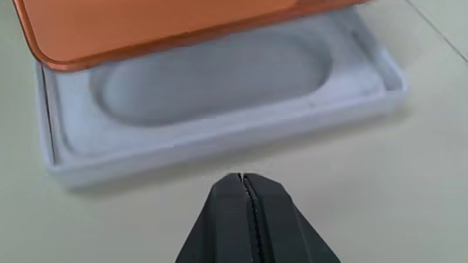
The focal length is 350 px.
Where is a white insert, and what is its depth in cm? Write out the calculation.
Pixel: (256, 86)
Edges: (42, 129), (394, 64)
Apparent size = √((394 − 42)² + (129 − 64)²) = 358 px
Actual size ≈ 21.2 cm
Distance from the camera = focal length × actual size ÷ apparent size = 350 × 21.2 ÷ 358 = 20.7 cm
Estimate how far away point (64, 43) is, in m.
0.140
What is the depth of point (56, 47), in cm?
14.0
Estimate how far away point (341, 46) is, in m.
0.229
